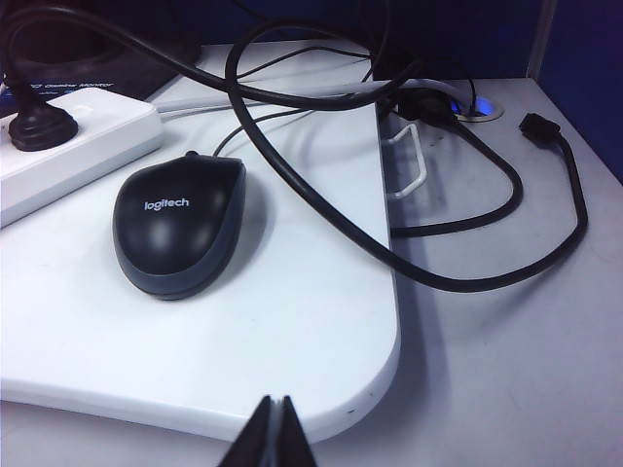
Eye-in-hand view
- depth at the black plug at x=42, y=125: 0.267 meters
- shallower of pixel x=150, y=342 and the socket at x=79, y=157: pixel x=150, y=342
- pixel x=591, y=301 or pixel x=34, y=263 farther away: pixel x=591, y=301
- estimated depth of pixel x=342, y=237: 0.232 meters
